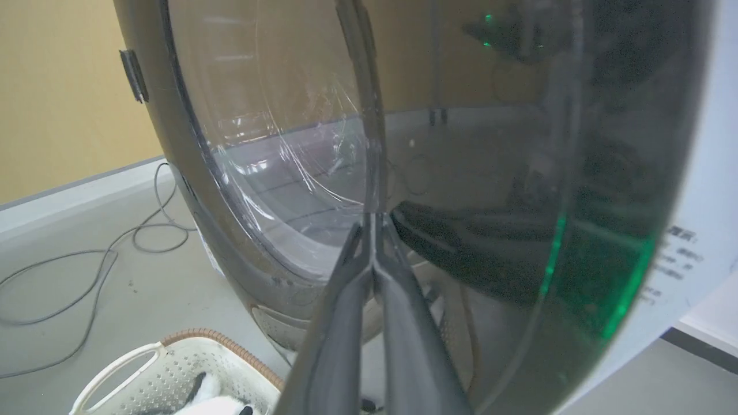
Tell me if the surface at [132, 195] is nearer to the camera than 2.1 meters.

yep

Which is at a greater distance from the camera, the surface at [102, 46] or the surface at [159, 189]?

Of the pair the surface at [102, 46] and the surface at [159, 189], the one farther out is the surface at [159, 189].

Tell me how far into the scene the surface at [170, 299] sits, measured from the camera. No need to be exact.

From where the picture was taken, the surface at [170, 299] is about 0.62 meters away.

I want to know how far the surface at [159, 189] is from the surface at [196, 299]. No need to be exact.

Taking depth into account, the surface at [159, 189] and the surface at [196, 299] are 0.52 meters apart.

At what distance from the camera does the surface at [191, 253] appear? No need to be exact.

Looking through the camera, the surface at [191, 253] is about 0.73 meters away.

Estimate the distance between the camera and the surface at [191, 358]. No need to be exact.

Looking through the camera, the surface at [191, 358] is about 0.43 meters away.

